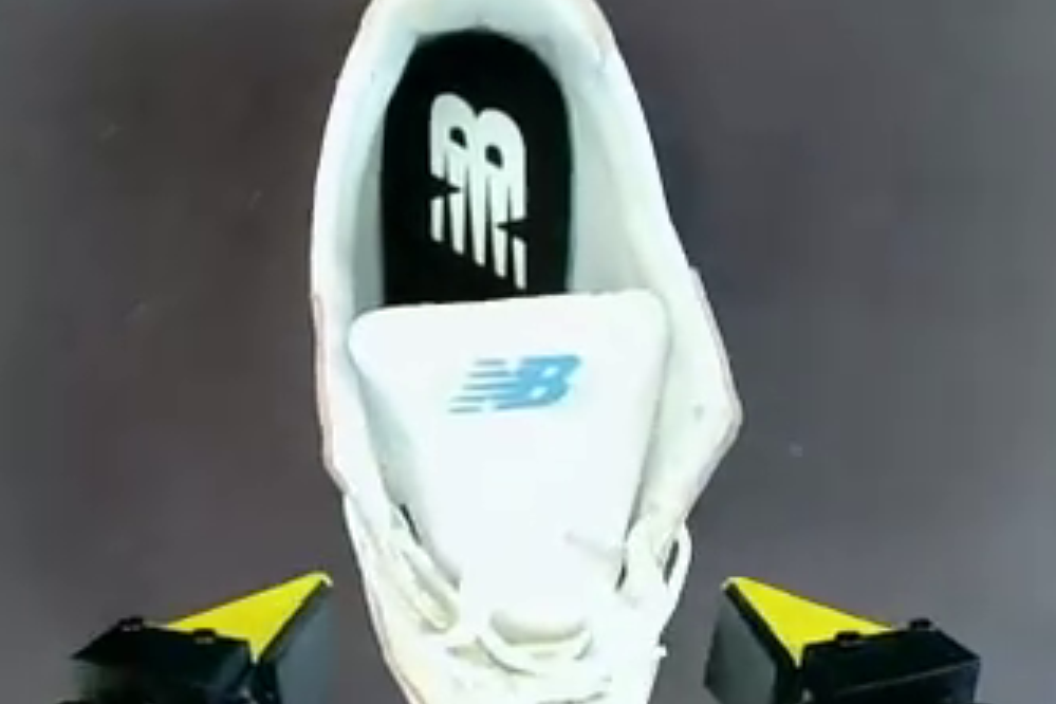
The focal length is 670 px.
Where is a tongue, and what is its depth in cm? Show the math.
Location: (508, 410)
Edge pixels: (385, 476), (642, 463)
Size in the image = √((642 − 385)² + (476 − 463)²) = 257 px
Physical size ≈ 6.3 cm
Distance = focal length × physical size / size in the image = 670 × 6.3 / 257 = 16.4 cm
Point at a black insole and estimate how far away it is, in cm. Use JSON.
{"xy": [474, 141], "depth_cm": 19.7}
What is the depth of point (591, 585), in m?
0.168
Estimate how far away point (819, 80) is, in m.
0.243
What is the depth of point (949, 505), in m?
0.269
